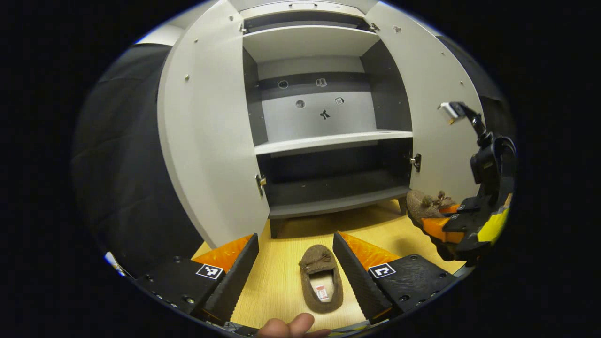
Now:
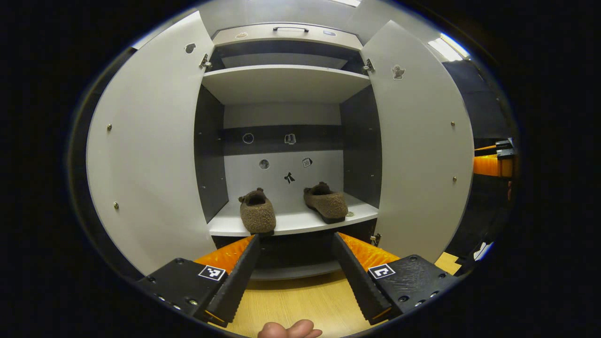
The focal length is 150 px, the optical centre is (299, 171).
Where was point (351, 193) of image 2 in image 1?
[382, 126]
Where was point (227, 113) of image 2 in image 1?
[261, 68]
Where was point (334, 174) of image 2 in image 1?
[365, 110]
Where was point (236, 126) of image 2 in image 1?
[271, 76]
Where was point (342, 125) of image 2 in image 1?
[365, 72]
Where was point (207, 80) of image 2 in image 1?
[247, 38]
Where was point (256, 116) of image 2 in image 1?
[288, 67]
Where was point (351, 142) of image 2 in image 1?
[374, 82]
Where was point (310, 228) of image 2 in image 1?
[351, 139]
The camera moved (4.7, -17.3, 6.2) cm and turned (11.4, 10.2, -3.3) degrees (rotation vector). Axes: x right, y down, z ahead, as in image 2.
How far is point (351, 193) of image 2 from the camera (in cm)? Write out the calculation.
Match in image 1: (382, 126)
Lens distortion: too large to triangulate
Depth ≈ 53.7 cm
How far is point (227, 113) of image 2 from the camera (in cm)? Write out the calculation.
Match in image 1: (261, 68)
Lens distortion: too large to triangulate
Depth ≈ 50.9 cm
